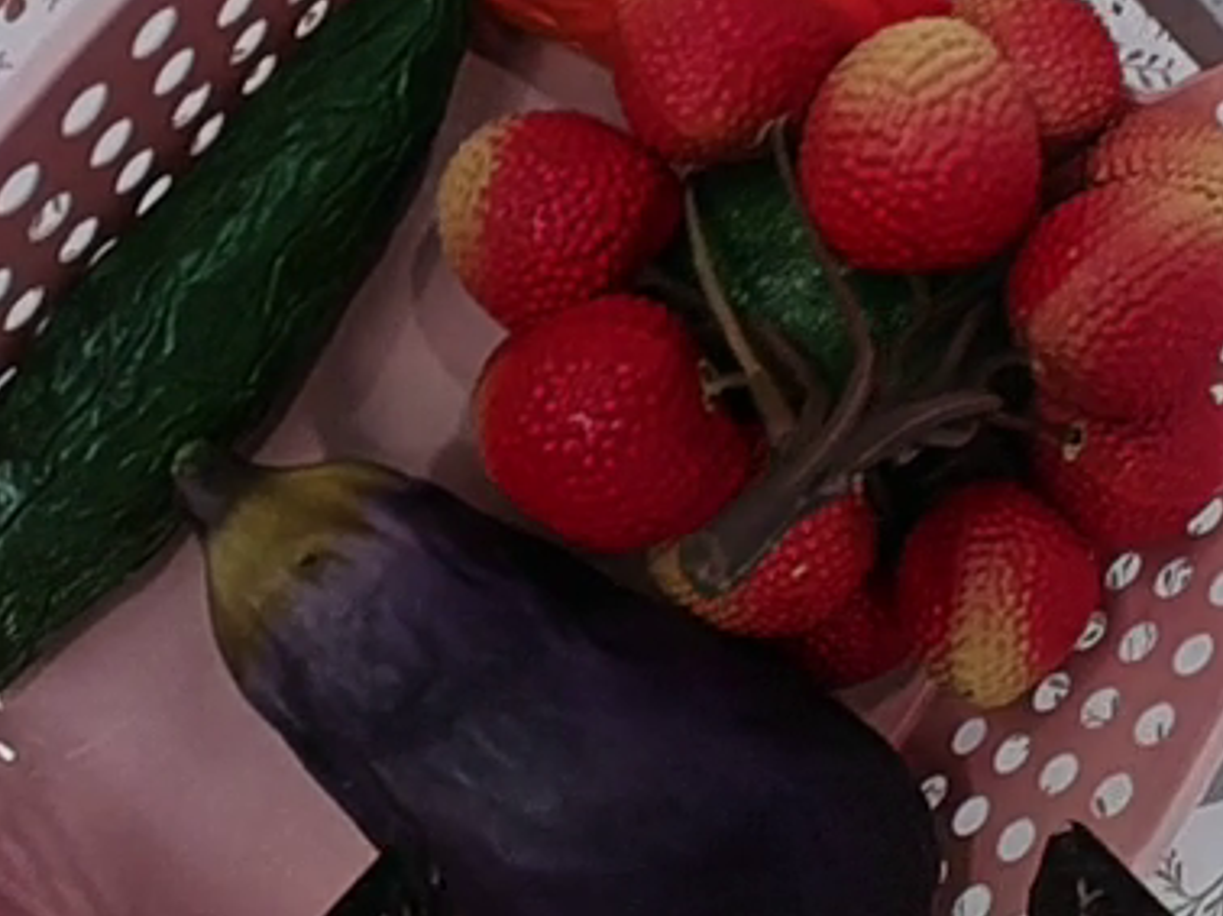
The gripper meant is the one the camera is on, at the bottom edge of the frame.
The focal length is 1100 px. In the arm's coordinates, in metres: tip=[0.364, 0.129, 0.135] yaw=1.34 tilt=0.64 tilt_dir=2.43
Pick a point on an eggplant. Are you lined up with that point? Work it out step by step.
Eggplant: at (590, 765)
Where the gripper would land if it went straight down: (598, 734)
Error right in the image ~ -0.001 m
Error up in the image ~ -0.004 m
Image right, in the arm's axes = (cos(yaw), sin(yaw)) = (cos(1.34), sin(1.34)) = (0.229, 0.973)
Image up, in the arm's axes = (-sin(yaw), cos(yaw)) = (-0.973, 0.229)
Move = error right * image right + error up * image up = -0.001 * (0.229, 0.973) + (-0.004) * (-0.973, 0.229) = (0.004, -0.002) m
Goal = tip + move = (0.364, 0.129) + (0.004, -0.002) = (0.368, 0.127) m
Length of the move = sqrt(0.004**2 + (-0.002)**2) = 0.004 m
Lined up (within 0.02 m)? 0.004 < 0.02, so yes
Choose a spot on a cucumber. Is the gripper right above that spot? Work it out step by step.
Cucumber: at (137, 409)
Where the gripper would land if it went straight down: (598, 734)
Error right in the image ~ -0.070 m
Error up in the image ~ 0.047 m
Image right, in the arm's axes = (cos(yaw), sin(yaw)) = (cos(1.34), sin(1.34)) = (0.229, 0.973)
Image up, in the arm's axes = (-sin(yaw), cos(yaw)) = (-0.973, 0.229)
Move = error right * image right + error up * image up = -0.070 * (0.229, 0.973) + 0.047 * (-0.973, 0.229) = (-0.062, -0.057) m
Goal = tip + move = (0.364, 0.129) + (-0.062, -0.057) = (0.302, 0.072) m
Length of the move = sqrt((-0.062)**2 + (-0.057)**2) = 0.084 m
Lined up (within 0.02 m)? 0.084 >= 0.02, so no
